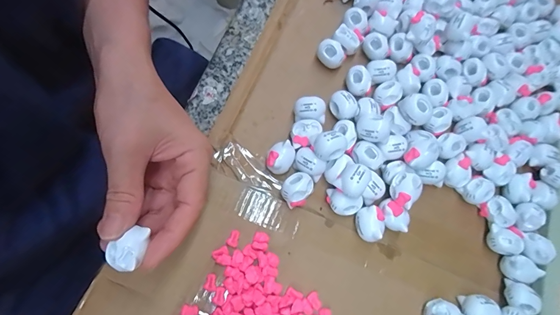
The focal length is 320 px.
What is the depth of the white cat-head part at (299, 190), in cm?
25.0
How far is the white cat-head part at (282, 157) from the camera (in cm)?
25.7
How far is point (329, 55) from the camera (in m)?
0.279
